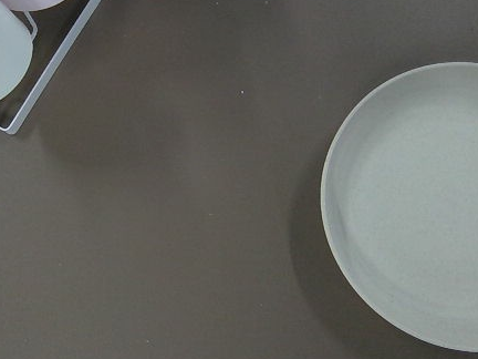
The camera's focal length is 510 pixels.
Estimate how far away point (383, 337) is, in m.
0.368
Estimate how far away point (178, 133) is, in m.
0.407
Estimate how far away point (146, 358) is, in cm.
38.1
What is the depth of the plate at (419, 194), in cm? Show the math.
Real size ≈ 19.1 cm
Edges: (419, 68), (419, 338)
Size in the image = 338 − 68 = 270 px
Distance from the camera = focal length × real size / size in the image = 510 × 19.1 / 270 = 36.1 cm
